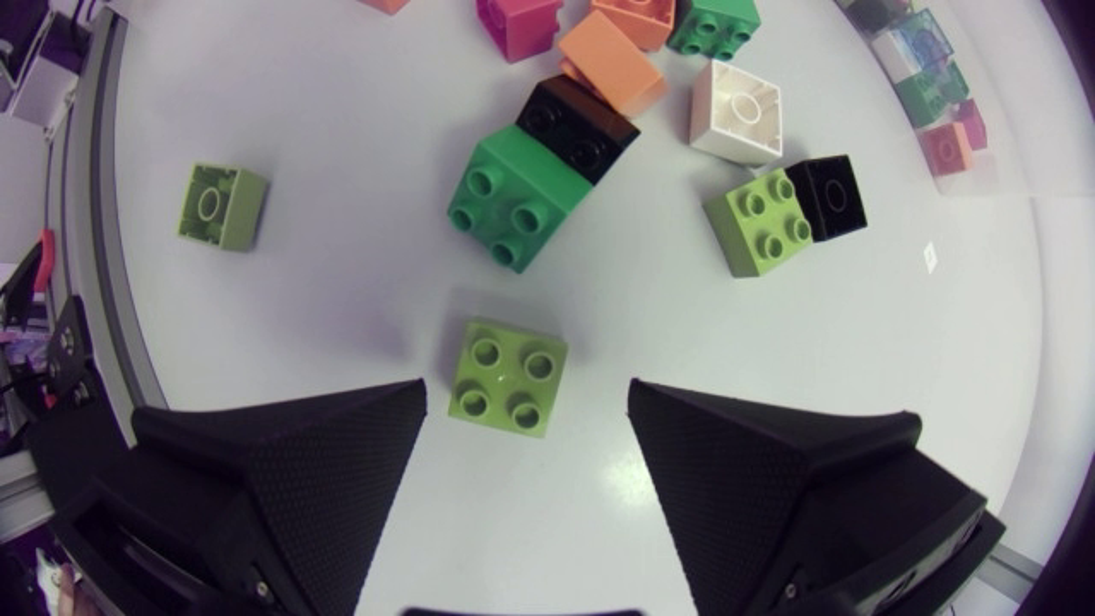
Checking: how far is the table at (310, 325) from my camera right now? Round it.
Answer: 13 cm
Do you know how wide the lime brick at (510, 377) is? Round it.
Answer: 3 cm
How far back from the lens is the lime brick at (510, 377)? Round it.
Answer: 12 cm
